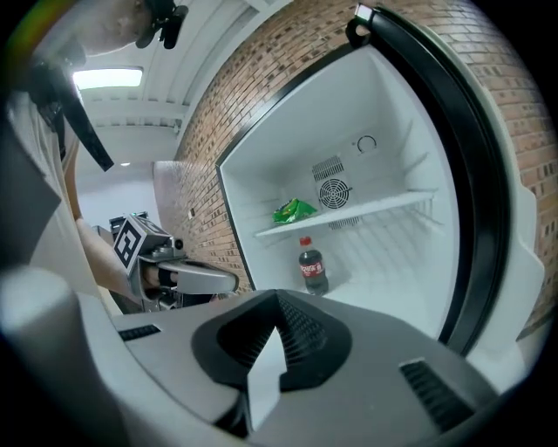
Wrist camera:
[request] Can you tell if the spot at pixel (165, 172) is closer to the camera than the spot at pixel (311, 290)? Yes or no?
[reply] no
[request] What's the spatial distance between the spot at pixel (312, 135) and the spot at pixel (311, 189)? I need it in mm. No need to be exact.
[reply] 151
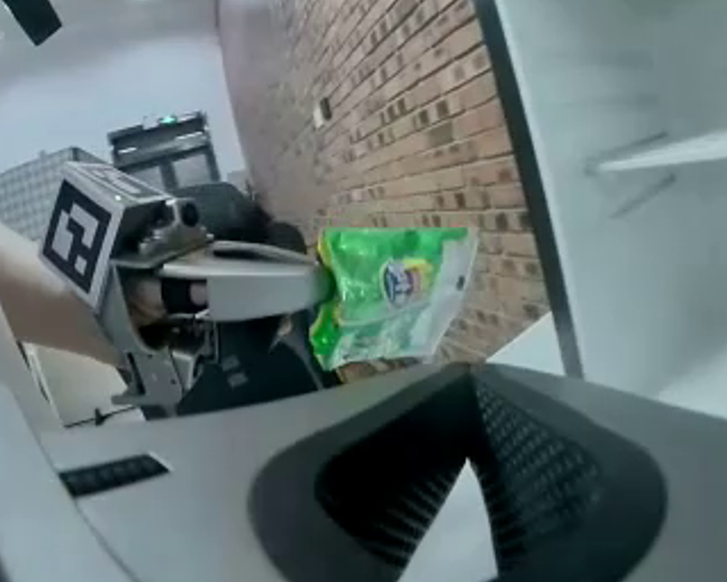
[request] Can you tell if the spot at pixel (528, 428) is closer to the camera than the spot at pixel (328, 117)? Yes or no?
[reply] yes
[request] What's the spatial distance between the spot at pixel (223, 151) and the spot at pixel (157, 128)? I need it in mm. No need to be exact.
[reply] 1088
